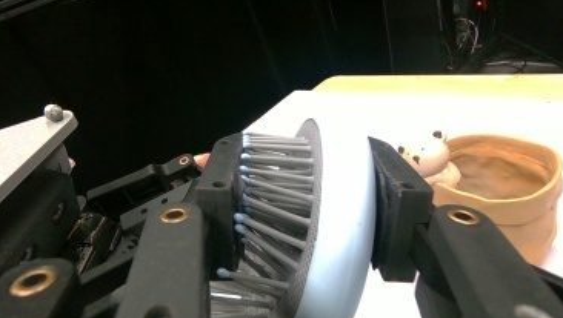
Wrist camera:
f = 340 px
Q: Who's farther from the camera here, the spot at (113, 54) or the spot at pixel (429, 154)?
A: The spot at (113, 54).
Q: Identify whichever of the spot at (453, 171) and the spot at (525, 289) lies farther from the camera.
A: The spot at (453, 171).
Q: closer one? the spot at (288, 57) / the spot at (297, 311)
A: The spot at (297, 311).
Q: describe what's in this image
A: A black robot gripper holds a light blue brush with grey bristles in front of a white table, with a beige container and a small pale figure with dark spots on the right.
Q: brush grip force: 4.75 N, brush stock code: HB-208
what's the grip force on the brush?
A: The grip force on the brush is 4.75 N.
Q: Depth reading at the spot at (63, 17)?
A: About 92.5 cm.
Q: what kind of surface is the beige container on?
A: It's on a white tabletop with a yellowish edge.
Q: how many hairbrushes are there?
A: just one
